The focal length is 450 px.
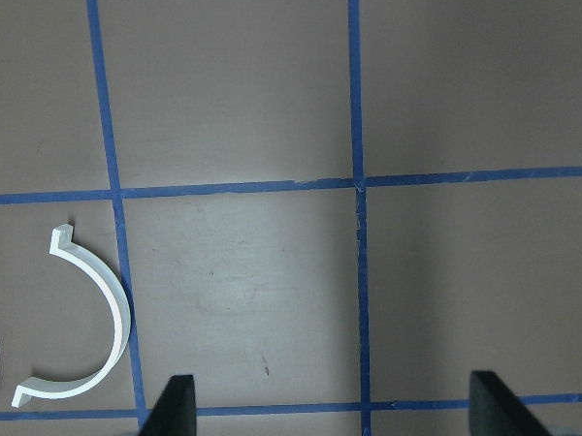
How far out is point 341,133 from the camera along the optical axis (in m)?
0.429

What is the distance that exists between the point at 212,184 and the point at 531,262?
1.062 ft

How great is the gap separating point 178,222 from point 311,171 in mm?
142

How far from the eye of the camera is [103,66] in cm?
42.6

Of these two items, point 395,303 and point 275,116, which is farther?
point 395,303

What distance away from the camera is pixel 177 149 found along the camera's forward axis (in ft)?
1.434

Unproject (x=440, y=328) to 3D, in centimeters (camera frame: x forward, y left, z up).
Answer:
(45.9, -15.4, -11.4)

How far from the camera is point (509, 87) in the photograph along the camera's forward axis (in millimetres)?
416

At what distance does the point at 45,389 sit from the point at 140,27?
1.232ft

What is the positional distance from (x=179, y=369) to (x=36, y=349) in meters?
0.154

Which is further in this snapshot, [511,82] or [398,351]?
[398,351]

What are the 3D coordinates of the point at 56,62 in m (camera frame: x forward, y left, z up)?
(0.427, 0.221, 0.147)

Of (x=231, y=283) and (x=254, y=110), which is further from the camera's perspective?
(x=231, y=283)

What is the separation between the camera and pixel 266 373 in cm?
47.4

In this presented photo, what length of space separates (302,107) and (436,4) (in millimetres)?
151

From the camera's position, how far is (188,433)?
137 millimetres

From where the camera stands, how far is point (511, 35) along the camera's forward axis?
409mm

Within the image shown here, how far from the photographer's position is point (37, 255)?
46.0cm

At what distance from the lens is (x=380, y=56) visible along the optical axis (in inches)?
16.37

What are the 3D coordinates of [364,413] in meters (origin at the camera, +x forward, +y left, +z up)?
(0.478, -0.078, -0.209)

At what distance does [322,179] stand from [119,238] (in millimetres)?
212
